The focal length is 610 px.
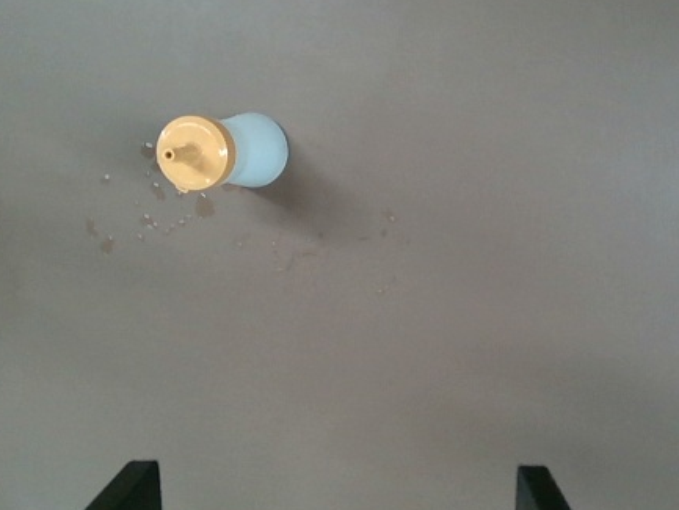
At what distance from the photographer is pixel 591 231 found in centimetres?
56.9

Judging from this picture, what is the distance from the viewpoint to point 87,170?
24.63 inches

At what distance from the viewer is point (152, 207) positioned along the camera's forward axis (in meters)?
0.623

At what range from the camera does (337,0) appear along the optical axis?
0.564 m

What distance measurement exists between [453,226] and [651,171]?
19.3 cm

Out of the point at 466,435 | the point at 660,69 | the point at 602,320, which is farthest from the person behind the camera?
the point at 466,435

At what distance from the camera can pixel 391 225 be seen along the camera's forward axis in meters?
0.594

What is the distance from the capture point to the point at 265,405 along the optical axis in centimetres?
64.5

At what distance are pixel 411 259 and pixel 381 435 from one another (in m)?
0.190

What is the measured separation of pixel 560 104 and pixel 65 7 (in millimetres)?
481

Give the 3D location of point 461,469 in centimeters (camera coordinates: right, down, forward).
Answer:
(12.9, 22.6, 62.9)

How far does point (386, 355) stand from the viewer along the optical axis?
0.618m

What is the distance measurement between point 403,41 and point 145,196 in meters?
0.296

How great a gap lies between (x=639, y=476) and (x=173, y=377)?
0.498m

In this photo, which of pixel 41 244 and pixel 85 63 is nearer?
pixel 85 63

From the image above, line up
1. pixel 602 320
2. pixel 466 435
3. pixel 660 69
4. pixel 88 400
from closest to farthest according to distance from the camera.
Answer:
pixel 660 69 < pixel 602 320 < pixel 466 435 < pixel 88 400

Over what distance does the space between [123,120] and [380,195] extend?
0.264 metres

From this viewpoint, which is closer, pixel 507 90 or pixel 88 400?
pixel 507 90

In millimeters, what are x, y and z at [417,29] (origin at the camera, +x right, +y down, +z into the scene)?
(73, -210, 559)

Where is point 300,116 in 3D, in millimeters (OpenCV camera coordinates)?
(-37, -132, 588)

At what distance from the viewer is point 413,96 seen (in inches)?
22.43

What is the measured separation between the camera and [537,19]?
54.3cm

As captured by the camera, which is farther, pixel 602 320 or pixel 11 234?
pixel 11 234
